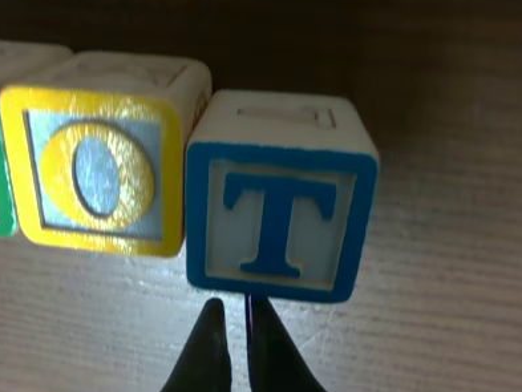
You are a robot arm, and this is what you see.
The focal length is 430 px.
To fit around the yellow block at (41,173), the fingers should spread 2.9 cm.
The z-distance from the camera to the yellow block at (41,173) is 7.2 cm.
